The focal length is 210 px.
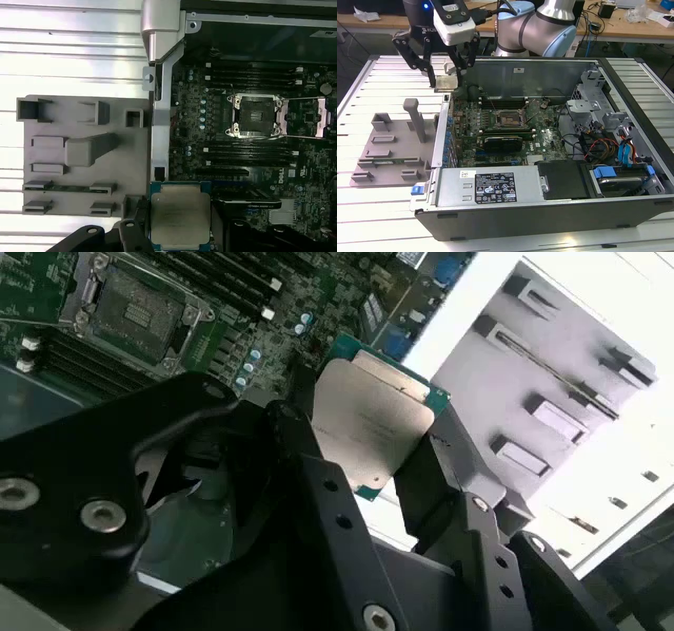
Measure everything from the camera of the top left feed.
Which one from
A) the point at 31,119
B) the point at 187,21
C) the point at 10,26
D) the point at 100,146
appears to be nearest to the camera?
the point at 187,21

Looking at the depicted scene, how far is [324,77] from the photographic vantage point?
0.35m

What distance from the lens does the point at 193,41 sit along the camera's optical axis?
271mm

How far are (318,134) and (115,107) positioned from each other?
318mm

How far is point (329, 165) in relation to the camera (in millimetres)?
357

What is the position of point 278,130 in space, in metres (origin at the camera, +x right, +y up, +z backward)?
(0.184, -0.003, -0.347)

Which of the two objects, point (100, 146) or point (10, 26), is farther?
point (10, 26)

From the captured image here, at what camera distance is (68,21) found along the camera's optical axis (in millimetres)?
354

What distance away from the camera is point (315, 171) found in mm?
356

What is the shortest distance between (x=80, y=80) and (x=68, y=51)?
5.3 centimetres

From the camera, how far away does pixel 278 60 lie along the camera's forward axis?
1.117 ft

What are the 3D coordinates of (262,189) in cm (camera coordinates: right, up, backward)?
(16.2, -10.6, -35.7)

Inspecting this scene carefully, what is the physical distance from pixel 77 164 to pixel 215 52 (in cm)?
24.8

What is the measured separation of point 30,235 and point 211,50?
1.456ft

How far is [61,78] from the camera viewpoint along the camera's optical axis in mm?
358

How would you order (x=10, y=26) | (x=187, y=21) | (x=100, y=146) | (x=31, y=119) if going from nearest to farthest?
(x=187, y=21) → (x=100, y=146) → (x=31, y=119) → (x=10, y=26)

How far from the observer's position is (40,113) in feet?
1.16

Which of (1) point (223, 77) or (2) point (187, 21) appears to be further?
(1) point (223, 77)

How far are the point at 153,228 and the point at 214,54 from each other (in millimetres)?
273

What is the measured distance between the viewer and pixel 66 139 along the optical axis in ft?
1.15

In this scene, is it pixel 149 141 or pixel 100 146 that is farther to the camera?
pixel 149 141

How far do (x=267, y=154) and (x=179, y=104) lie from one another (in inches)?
6.77

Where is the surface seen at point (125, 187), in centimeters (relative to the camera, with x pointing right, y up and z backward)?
(-7.4, -10.2, -36.2)
